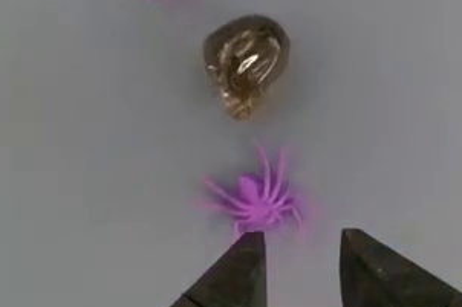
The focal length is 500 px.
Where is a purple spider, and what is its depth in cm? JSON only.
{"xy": [262, 202], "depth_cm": 13.6}
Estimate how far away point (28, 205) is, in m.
0.132
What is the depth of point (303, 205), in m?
0.138
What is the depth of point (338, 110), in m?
0.131
